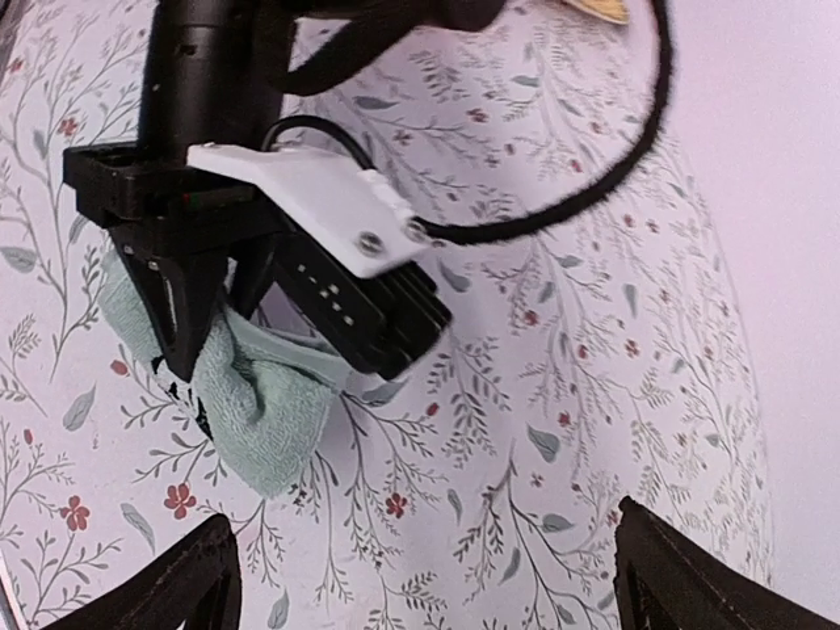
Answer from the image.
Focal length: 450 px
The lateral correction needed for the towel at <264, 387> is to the left.
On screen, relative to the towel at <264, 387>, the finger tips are lower.
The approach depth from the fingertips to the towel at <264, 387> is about 98 millimetres.
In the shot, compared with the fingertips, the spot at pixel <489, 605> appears lower.
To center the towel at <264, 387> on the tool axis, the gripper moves 72 millimetres left and 26 millimetres down.
